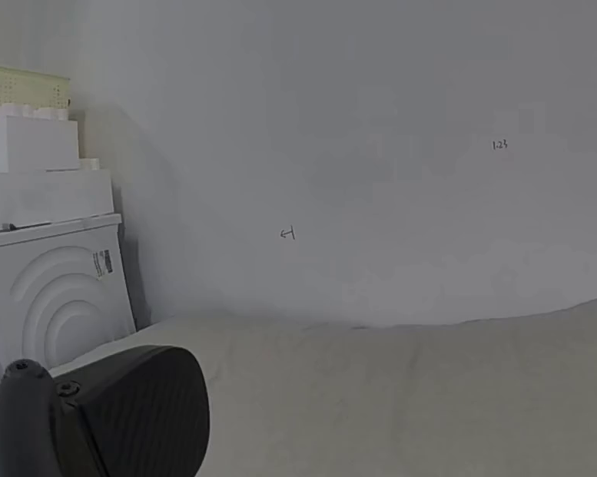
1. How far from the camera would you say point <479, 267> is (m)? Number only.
1.11
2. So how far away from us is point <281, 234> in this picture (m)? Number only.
1.33
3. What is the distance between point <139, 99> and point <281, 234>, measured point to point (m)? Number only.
0.72
